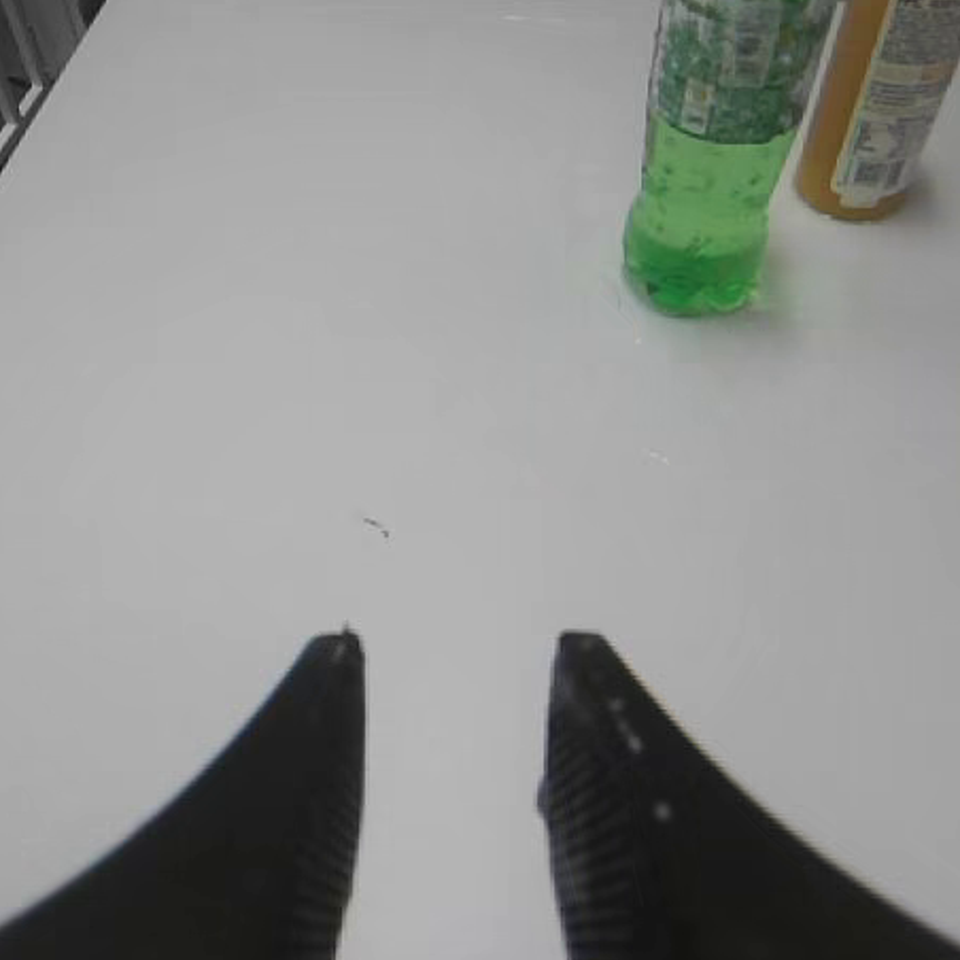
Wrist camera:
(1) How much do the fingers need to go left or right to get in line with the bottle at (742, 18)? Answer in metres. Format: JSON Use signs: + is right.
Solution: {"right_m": 0.099}
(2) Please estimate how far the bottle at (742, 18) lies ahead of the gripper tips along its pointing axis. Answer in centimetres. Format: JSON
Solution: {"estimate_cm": 28.0}
